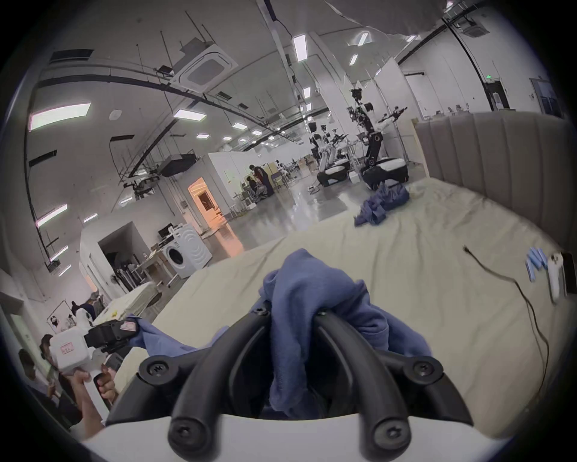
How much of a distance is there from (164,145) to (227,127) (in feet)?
10.650

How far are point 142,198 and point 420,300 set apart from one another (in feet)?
29.624

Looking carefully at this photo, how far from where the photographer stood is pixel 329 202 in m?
3.003

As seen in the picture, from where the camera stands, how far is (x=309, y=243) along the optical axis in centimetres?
86.5

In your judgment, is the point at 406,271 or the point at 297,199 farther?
the point at 297,199

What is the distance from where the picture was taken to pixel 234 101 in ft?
20.547

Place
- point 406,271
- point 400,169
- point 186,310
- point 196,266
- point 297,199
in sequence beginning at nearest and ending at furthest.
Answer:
point 406,271 → point 186,310 → point 400,169 → point 196,266 → point 297,199

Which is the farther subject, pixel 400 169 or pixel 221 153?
pixel 221 153

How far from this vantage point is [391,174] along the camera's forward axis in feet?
6.771

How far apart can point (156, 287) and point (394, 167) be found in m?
3.401

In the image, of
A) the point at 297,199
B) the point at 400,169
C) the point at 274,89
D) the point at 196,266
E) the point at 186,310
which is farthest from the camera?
the point at 274,89

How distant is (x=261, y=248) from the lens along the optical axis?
43.88 inches

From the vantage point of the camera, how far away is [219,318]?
612 mm

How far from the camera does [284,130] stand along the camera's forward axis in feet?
23.827

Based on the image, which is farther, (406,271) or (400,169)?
(400,169)

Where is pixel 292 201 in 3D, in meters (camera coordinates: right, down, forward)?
(0.119, -0.789, 4.471)

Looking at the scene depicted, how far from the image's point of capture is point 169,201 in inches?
274.96

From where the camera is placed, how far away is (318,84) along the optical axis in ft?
15.198

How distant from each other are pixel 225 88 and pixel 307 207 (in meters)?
6.468

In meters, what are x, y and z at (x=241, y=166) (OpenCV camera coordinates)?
(-2.275, -3.141, 7.734)

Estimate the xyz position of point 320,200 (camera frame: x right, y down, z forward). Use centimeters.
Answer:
(64.9, -62.7, 337.5)

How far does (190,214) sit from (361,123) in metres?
8.188

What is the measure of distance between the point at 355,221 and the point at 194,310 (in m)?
0.956
